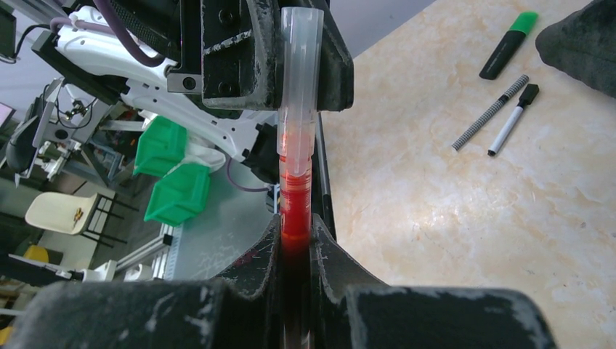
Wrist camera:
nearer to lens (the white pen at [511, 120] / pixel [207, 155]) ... white pen at [511, 120]
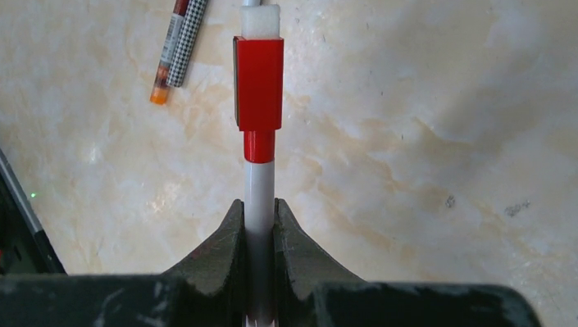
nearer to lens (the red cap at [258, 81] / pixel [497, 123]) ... red cap at [258, 81]
